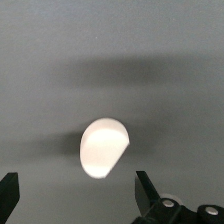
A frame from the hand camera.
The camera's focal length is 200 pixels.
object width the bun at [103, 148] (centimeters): 4.8
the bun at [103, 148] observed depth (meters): 0.213
